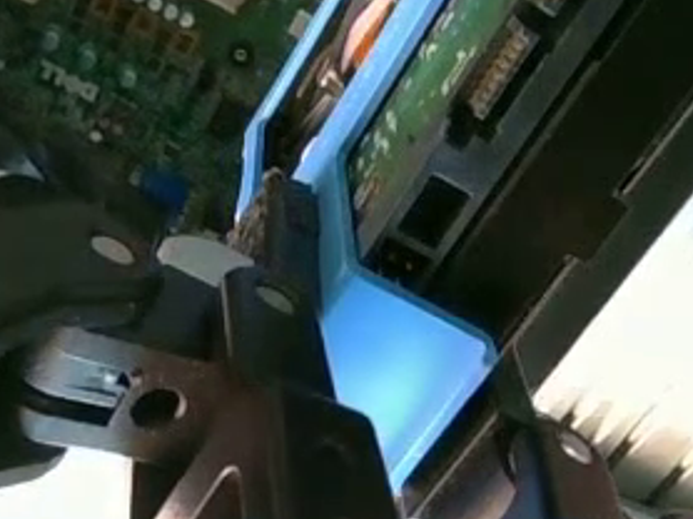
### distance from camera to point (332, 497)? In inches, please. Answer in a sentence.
In camera coordinates, point (332, 497) has a depth of 3.3 inches.

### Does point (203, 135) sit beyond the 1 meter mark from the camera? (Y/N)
N.

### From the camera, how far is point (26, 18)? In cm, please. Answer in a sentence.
The distance between the lens and point (26, 18) is 42.0 centimeters.

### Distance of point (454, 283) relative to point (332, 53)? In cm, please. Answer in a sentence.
Point (454, 283) lies at a distance from point (332, 53) of about 9.7 centimeters.

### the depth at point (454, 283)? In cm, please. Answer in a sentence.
In this image, the depth of point (454, 283) is roughly 13.5 centimeters.

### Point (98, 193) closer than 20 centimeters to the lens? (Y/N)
N.

